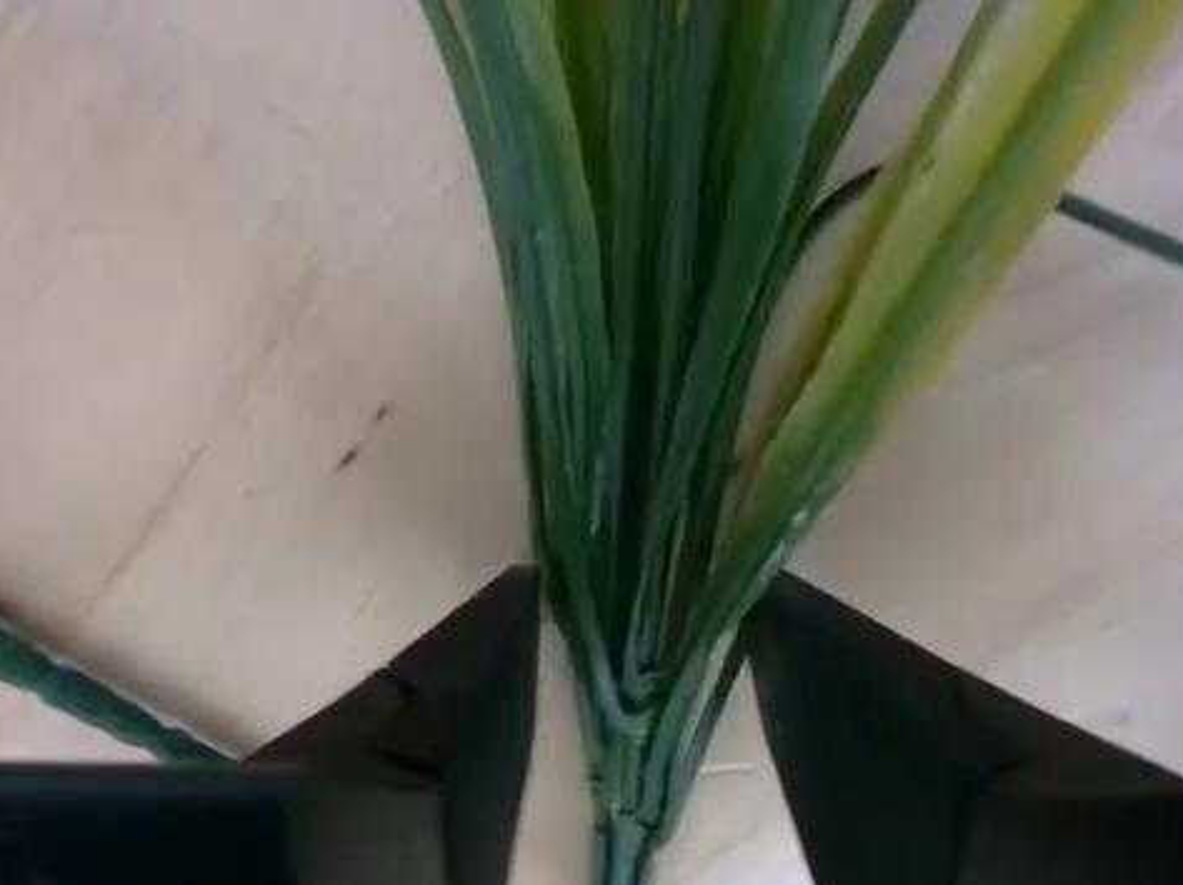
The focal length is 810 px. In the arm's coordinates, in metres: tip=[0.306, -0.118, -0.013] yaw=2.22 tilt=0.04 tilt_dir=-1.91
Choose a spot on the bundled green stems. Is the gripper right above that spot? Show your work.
Bundled green stems: at (639, 503)
Spot straight below the gripper: (619, 599)
Offset right in the image ≈ 0.001 m
Offset up in the image ≈ 0.018 m
Image right, in the arm's axes = (cos(yaw), sin(yaw)) = (cos(2.22), sin(2.22)) = (-0.605, 0.797)
Image up, in the arm's axes = (-sin(yaw), cos(yaw)) = (-0.797, -0.605)
Move = offset right * image right + offset up * image up = 0.001 * (-0.605, 0.797) + 0.018 * (-0.797, -0.605) = (-0.015, -0.010) m
Target = tip + move = (0.306, -0.118) + (-0.015, -0.010) = (0.291, -0.128) m
Length of the move = sqrt((-0.015)^2 + (-0.010)^2) = 0.018 m
Lined up (within 0.02 m)? 0.018 < 0.02, so yes
